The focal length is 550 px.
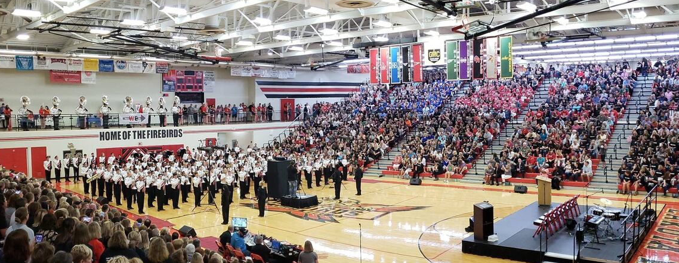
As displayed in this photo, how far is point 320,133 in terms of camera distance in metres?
35.8

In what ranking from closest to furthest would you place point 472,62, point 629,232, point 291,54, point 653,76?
point 629,232 → point 472,62 → point 291,54 → point 653,76

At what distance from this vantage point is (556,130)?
27252 millimetres

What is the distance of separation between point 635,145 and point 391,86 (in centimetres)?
2330

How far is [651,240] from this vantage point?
14285 mm

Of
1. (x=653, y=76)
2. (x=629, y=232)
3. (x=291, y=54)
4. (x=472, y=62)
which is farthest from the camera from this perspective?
(x=653, y=76)

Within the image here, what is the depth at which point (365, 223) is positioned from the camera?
657 inches

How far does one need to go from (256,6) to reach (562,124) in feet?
51.8

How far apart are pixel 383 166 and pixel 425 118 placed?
6.01m

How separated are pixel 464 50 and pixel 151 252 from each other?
50.7ft

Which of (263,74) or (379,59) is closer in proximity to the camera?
(379,59)

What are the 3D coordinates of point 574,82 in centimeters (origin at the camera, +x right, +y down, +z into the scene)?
(1452, -305, 3565)

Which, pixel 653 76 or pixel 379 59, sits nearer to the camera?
pixel 379 59

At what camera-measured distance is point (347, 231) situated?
15614mm

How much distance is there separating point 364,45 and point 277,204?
11115 millimetres

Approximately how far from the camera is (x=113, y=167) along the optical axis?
20.8 metres

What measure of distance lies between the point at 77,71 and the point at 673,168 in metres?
28.9

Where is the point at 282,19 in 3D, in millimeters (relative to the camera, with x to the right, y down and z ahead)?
(-2551, -4971, 24625)

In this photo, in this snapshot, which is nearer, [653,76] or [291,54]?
[291,54]

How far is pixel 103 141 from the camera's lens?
2900 cm

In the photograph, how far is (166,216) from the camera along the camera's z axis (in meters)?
17.9

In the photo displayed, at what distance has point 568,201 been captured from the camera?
1540 cm

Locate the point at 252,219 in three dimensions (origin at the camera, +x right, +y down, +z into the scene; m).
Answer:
(-2.77, 2.81, 17.40)
